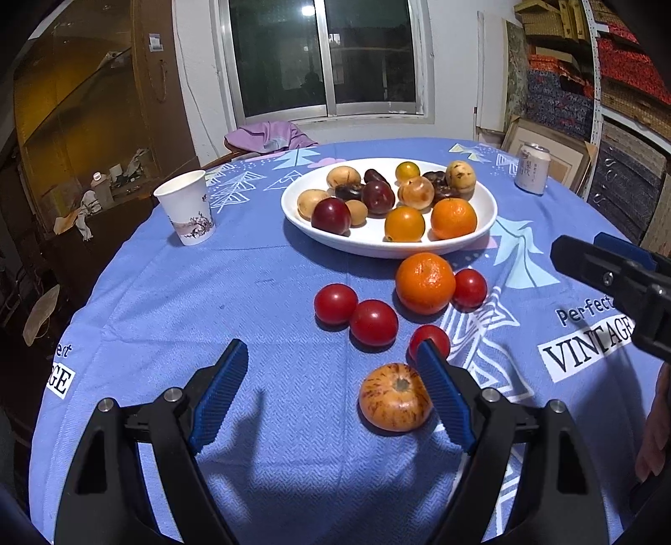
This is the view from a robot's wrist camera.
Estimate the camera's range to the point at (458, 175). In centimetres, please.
27.3 centimetres.
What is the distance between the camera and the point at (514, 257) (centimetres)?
21.3 centimetres.
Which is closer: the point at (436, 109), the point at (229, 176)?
The point at (229, 176).
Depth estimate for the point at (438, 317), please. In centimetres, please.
18.3 centimetres.
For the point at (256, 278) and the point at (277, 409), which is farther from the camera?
The point at (256, 278).
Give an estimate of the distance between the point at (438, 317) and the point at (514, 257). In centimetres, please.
12.0 centimetres.
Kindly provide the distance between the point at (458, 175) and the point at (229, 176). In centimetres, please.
45.2 centimetres.
